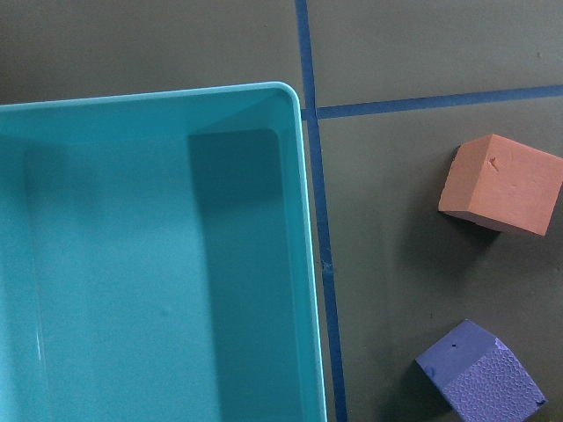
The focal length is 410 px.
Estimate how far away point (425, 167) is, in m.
0.363
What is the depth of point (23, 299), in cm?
34.0
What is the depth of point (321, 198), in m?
0.362
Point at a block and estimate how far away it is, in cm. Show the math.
Pixel: (473, 369)
Opposite edges: (450, 404), (514, 354)
Span in pixels = √((514 − 450)² + (404 − 354)²) = 81 px
Real span ≈ 6.2 cm
Depth = focal length × real span / span in pixels = 410 × 6.2 / 81 = 31.4 cm
